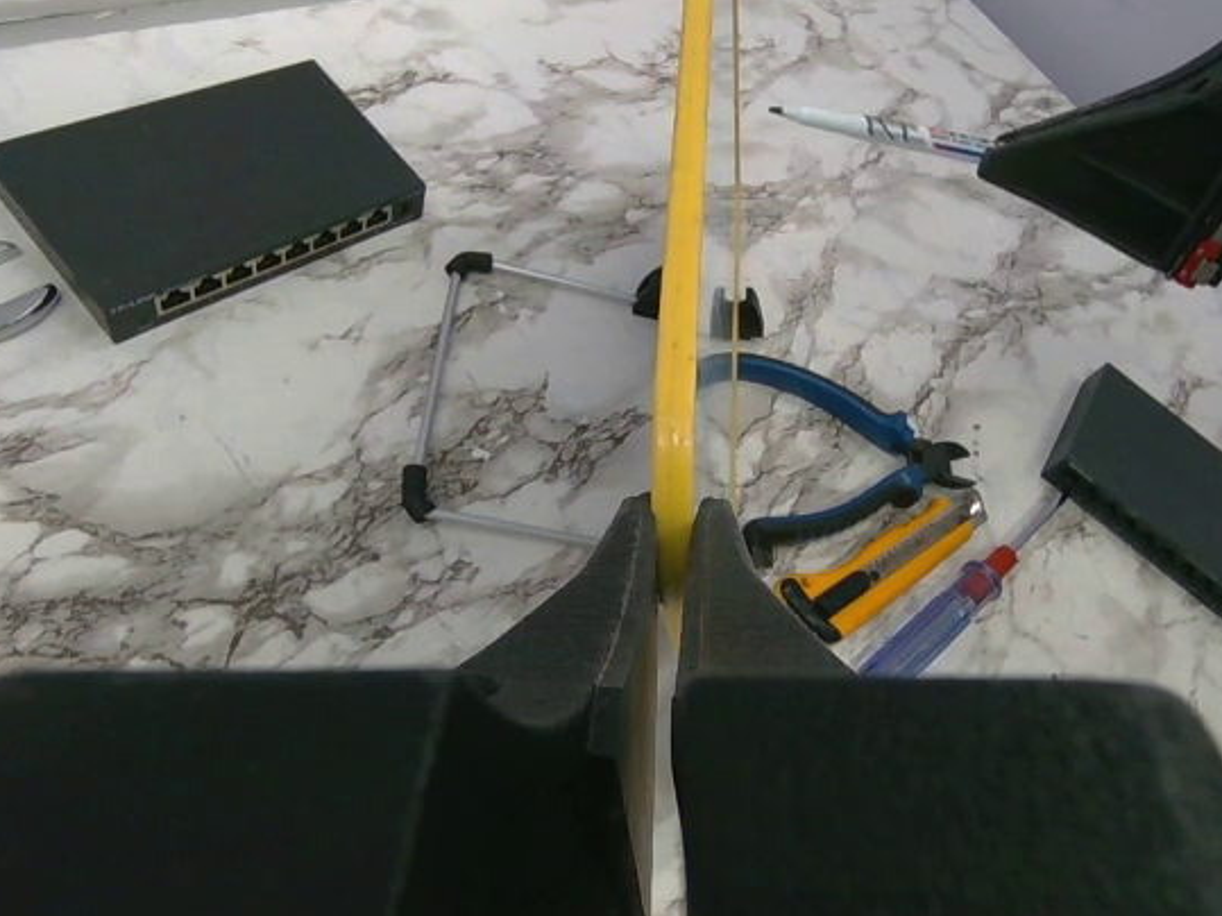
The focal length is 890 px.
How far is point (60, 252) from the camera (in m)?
0.37
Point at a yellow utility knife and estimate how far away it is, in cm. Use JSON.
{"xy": [837, 599], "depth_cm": 42.2}
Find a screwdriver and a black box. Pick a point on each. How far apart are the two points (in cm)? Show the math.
Screwdriver: at (932, 629), depth: about 44.1 cm
Black box: at (166, 205), depth: about 39.8 cm
Difference in the image plane: about 40.9 cm
Depth difference = 44.1 - 39.8 = 4.3 cm
Straight-line distance = sqrt(difference in the image plane^2 + depth difference^2) = sqrt(40.9^2 + 4.3^2) = 41.1 cm
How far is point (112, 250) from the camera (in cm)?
37.8
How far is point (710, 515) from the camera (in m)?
0.14
